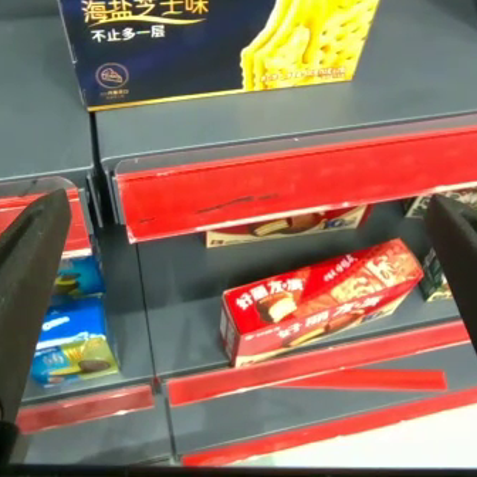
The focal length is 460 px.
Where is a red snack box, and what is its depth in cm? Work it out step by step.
Position in the image: (315, 300)
Opposite edges: (222, 332), (423, 271)
Apparent size = sqrt((423 - 222)^2 + (332 - 271)^2) = 210 px
True size: about 23.2 cm
Depth = focal length * true size / apparent size = 460 * 23.2 / 210 = 50.8 cm
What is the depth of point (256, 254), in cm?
62.2
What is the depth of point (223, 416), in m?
0.80
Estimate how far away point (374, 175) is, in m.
0.25
